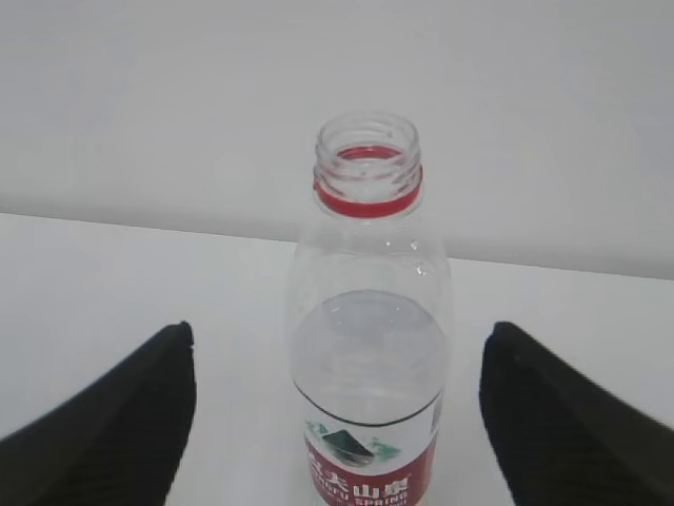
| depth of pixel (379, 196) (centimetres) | 14.1 |
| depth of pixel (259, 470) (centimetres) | 29.9 |
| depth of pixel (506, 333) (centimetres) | 10.6 |
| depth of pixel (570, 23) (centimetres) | 30.7 |
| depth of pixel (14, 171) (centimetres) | 47.8 |
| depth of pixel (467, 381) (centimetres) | 33.8 |
